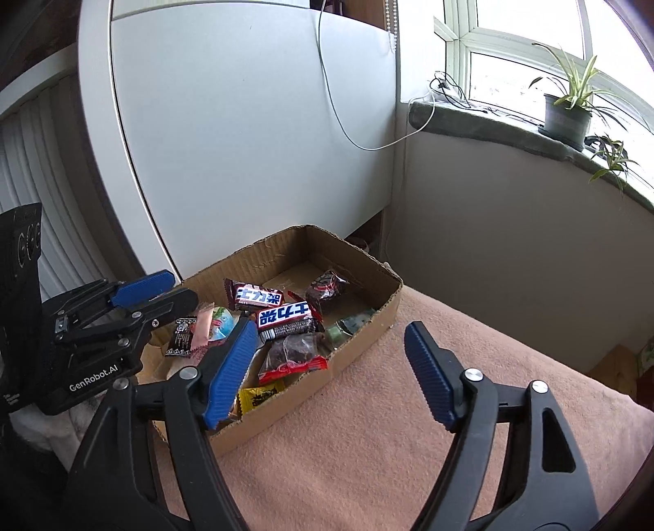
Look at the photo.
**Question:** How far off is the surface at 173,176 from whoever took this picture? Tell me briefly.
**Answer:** Estimated at 25.3 centimetres.

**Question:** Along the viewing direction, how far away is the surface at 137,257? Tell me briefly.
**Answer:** Depth: 24.4 centimetres.

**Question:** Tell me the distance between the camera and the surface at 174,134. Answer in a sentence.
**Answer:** It's roughly 23.1 centimetres from the lens.

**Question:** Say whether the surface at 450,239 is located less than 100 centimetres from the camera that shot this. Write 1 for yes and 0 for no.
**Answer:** 1

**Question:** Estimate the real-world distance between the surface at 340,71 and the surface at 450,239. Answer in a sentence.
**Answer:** The distance is about 53.5 centimetres.

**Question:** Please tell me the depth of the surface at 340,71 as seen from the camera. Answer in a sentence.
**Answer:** That's 38.1 centimetres.

